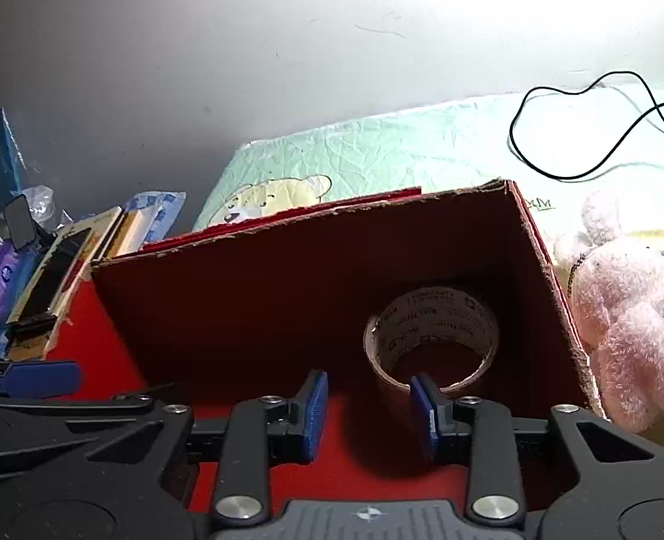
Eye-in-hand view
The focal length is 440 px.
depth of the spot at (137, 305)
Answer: The range from the camera to the spot at (137, 305) is 0.281 metres.
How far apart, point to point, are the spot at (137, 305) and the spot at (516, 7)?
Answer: The spot at (137, 305) and the spot at (516, 7) sit about 0.498 metres from each other.
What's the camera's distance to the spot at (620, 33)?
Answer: Measured from the camera, the spot at (620, 33) is 0.399 metres away.
